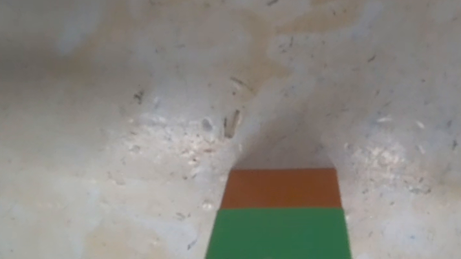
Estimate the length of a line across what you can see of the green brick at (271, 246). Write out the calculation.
Actual span ≈ 2.9 cm
Edge pixels: (208, 246), (348, 246)
Span in pixels = 348 − 208 = 140 px
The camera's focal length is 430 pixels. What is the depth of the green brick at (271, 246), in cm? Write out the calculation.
Depth = focal length × actual span ÷ span in pixels = 430 × 2.9 ÷ 140 = 8.9 cm
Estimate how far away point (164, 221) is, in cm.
13.0
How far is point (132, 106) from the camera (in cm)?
11.6
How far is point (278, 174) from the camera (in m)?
0.119
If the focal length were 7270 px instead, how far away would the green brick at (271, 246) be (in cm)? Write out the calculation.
Depth = focal length × actual span ÷ span in pixels = 7270 × 2.9 ÷ 140 = 150.6 cm
